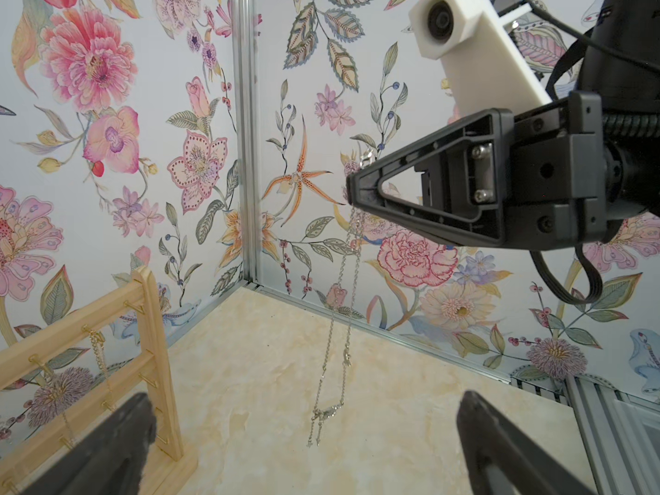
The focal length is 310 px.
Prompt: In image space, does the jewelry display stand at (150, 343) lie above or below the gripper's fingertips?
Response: above

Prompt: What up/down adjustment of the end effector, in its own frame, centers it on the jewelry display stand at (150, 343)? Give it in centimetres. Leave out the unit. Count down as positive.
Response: 17.7

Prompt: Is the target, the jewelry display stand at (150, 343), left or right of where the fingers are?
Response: left

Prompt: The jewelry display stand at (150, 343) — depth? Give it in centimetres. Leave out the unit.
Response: 35.6

